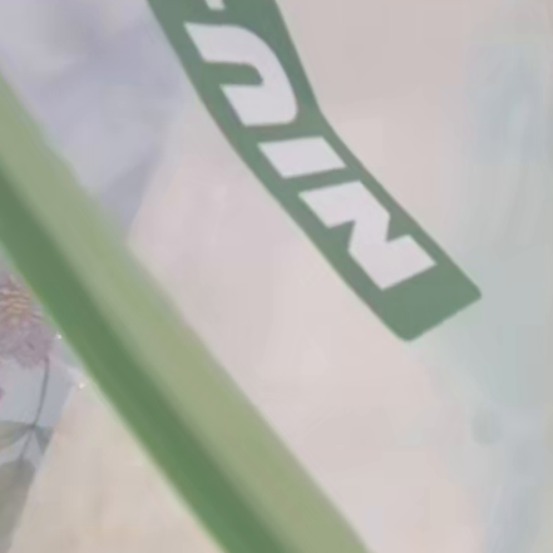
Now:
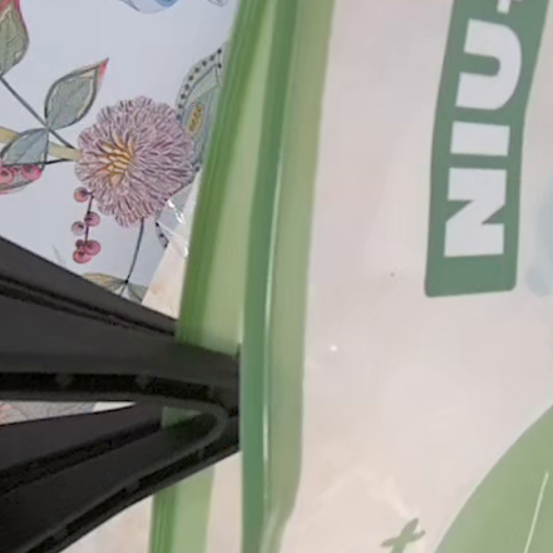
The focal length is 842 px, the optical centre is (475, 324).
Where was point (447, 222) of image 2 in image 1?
moved
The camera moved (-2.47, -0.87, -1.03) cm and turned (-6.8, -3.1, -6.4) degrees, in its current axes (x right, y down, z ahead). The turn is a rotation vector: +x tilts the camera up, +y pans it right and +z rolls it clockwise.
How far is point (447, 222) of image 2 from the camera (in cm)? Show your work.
Match in image 1: it moved, so can't triangulate
Depth ≈ 17.6 cm
